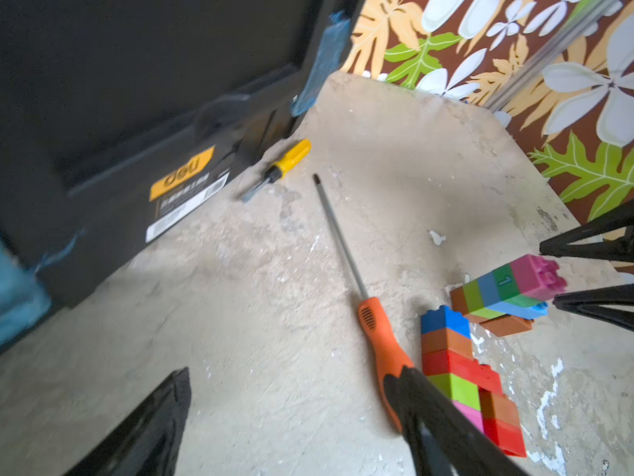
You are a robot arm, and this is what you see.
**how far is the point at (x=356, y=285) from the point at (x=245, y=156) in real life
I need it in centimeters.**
16.0

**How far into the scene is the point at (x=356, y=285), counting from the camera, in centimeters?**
27.6

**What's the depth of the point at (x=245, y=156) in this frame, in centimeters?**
24.0

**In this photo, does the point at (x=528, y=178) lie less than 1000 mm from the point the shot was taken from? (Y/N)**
Y

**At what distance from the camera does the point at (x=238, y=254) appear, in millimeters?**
231

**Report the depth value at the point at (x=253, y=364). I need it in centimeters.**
19.7

